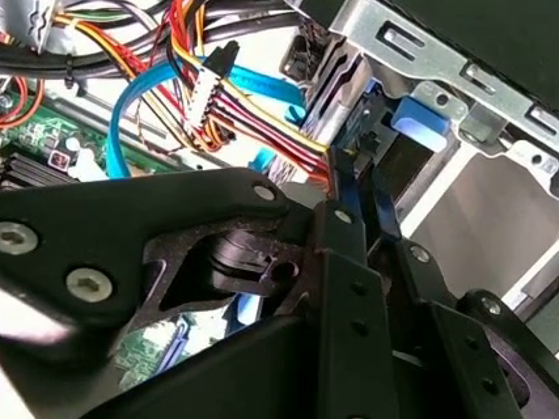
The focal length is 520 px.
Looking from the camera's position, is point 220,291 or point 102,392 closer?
point 102,392

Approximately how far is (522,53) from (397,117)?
1.47 inches

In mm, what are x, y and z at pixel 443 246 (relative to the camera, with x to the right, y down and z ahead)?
(88, 20, 271)

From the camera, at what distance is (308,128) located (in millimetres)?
205

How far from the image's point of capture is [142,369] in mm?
409

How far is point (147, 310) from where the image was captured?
98mm

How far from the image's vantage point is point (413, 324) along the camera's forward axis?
0.334ft

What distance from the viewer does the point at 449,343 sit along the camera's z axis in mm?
88

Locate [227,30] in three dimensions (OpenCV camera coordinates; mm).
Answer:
(-22, -76, 223)

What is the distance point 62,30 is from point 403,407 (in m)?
0.247

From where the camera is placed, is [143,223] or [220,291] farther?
[220,291]

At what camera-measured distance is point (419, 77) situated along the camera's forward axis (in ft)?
0.439

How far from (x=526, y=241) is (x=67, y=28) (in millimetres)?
216

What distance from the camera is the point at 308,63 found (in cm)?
26.1

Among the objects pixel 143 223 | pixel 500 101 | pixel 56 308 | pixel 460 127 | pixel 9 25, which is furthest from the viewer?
pixel 9 25

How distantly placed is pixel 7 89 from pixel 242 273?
24.7 cm

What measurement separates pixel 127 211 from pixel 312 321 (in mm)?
36

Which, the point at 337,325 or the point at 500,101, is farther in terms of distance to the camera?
the point at 500,101

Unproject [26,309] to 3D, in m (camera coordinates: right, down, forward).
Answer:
(-0.032, 0.013, 0.067)

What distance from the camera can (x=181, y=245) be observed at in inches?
3.73

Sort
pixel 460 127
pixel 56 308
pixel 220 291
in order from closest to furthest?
pixel 56 308 < pixel 220 291 < pixel 460 127

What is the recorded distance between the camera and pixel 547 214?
184mm

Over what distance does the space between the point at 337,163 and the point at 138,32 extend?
0.185m
